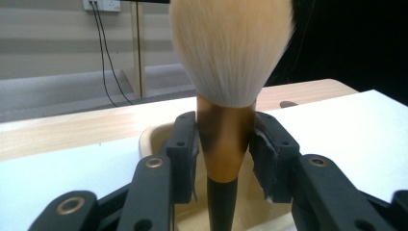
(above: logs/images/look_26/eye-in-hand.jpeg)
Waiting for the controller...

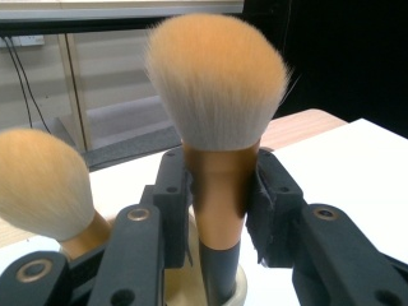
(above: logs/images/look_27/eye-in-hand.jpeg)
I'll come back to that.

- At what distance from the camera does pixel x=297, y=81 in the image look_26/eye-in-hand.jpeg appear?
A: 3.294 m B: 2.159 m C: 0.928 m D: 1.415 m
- D
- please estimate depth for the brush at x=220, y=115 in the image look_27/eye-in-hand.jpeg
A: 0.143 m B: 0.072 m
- B
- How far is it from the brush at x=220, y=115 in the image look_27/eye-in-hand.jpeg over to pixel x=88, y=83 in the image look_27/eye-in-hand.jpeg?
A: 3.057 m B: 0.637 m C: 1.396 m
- C
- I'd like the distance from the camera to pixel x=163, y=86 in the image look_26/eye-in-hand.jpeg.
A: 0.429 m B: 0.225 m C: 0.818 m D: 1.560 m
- D
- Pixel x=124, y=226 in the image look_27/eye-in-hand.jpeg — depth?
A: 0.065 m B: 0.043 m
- A
